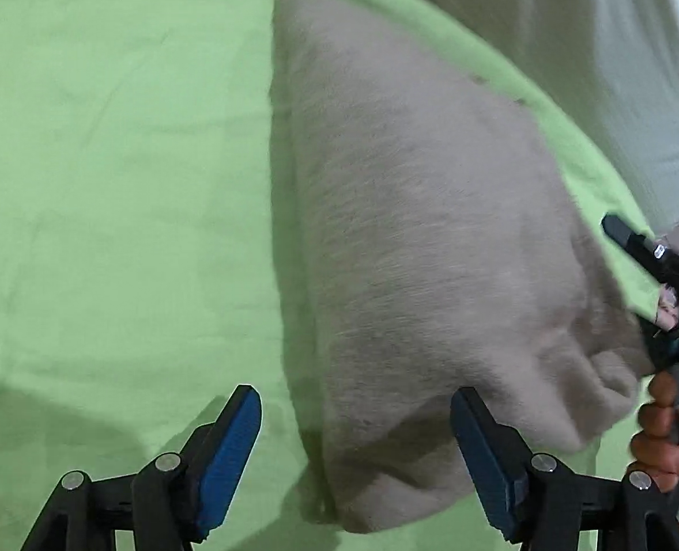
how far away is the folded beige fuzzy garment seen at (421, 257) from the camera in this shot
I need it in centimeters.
around 12 cm

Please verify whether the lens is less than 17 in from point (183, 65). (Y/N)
Y

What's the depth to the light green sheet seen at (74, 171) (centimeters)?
around 13 cm

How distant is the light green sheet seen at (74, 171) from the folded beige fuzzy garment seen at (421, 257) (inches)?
around 6 in

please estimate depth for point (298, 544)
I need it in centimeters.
around 12 cm

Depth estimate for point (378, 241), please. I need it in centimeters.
around 13 cm

